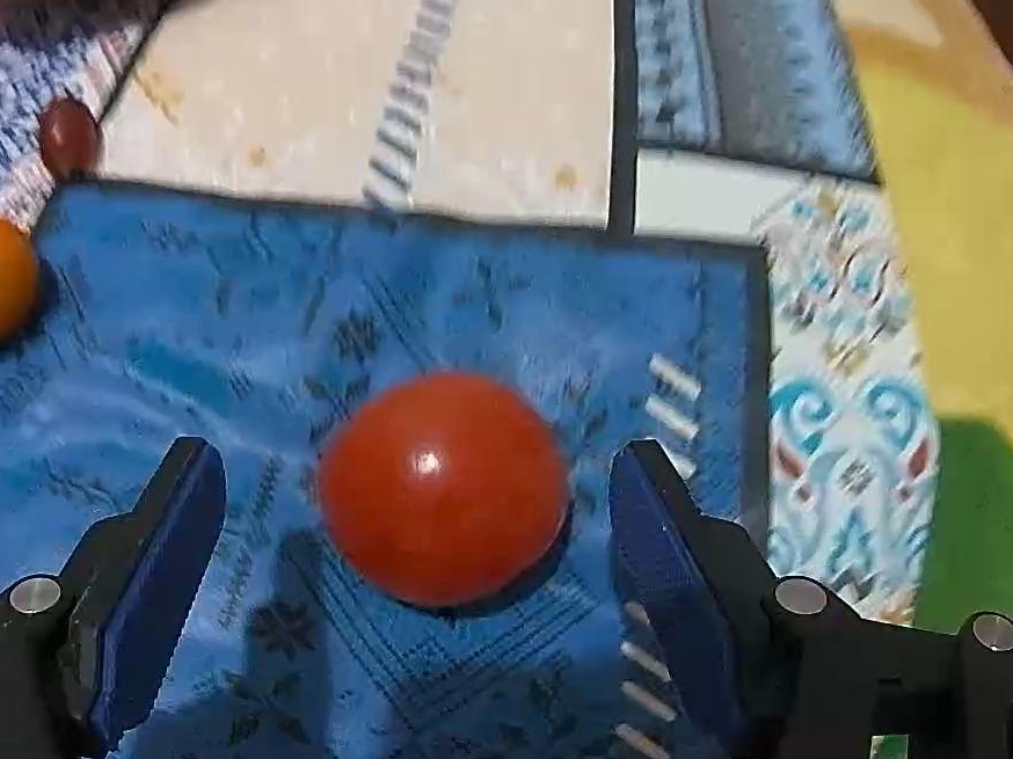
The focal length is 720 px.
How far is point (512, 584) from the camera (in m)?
0.147
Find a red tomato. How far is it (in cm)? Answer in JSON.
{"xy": [443, 488], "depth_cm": 12.4}
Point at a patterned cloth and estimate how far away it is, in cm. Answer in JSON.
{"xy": [412, 322], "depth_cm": 18.0}
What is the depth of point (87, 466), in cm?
16.0
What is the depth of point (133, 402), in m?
0.170
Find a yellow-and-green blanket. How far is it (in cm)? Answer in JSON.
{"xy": [979, 231], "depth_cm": 18.6}
